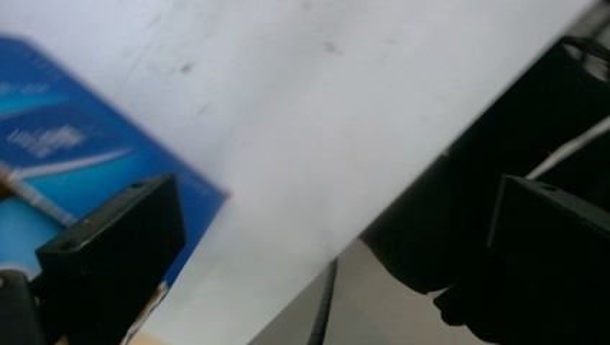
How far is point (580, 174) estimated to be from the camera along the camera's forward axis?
37.5 cm

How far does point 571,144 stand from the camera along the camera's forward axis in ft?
1.304

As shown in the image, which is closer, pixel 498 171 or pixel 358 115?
pixel 358 115

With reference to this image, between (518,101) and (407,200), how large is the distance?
0.197 metres

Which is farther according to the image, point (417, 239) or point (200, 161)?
point (417, 239)

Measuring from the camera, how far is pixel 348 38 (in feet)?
0.987

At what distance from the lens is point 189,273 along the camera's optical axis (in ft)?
1.219

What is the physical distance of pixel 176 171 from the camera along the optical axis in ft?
0.989

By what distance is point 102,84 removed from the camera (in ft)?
1.011

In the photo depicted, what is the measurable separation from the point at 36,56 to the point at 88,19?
57mm

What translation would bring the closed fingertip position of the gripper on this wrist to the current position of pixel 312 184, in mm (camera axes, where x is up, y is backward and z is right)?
(-7, -231, -1)

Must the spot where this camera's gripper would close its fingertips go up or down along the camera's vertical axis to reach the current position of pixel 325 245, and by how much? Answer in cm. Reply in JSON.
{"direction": "down", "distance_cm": 7.9}

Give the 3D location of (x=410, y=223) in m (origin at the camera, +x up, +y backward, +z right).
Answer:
(-0.080, -0.481, 0.166)

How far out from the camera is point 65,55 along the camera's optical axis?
0.300 m

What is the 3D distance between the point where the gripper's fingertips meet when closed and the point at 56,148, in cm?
20.3

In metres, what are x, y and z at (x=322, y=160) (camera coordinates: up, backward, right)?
(0.013, -0.336, 0.021)

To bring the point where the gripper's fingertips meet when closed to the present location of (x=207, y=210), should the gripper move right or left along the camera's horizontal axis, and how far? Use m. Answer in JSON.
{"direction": "left", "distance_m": 0.099}

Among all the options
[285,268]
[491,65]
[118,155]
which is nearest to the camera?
[118,155]

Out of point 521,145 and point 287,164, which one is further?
point 521,145

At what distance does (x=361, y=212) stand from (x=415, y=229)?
17.4 centimetres

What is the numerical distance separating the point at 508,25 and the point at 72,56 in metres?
0.426

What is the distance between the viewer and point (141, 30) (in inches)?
11.62

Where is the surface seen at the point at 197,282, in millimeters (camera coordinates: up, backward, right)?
(-134, -376, -128)

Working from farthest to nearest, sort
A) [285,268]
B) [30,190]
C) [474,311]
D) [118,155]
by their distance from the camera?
[474,311]
[285,268]
[118,155]
[30,190]

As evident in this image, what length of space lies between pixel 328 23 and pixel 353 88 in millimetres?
66

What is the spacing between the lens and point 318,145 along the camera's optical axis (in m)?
0.331

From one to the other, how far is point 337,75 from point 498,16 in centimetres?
16.4
